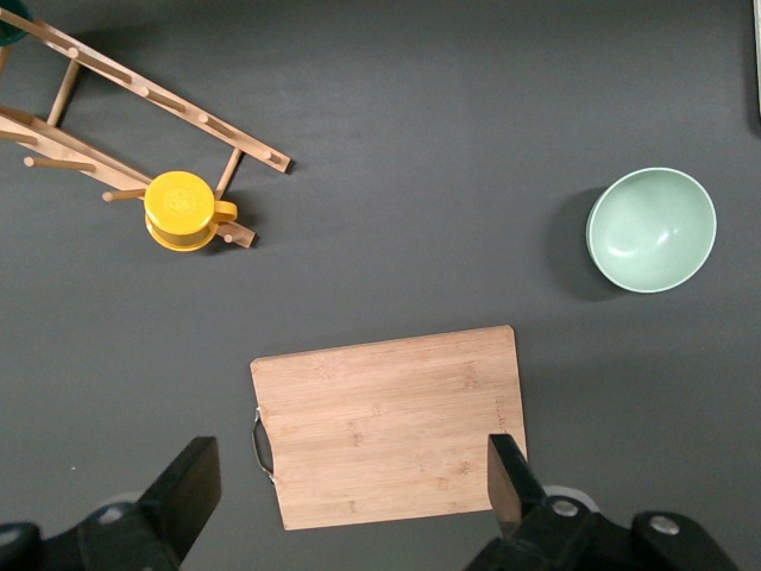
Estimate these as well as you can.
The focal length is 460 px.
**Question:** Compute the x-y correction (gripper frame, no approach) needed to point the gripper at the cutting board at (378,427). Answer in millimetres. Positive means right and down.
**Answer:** [3, 150]

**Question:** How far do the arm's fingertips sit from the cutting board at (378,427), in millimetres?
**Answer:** 439

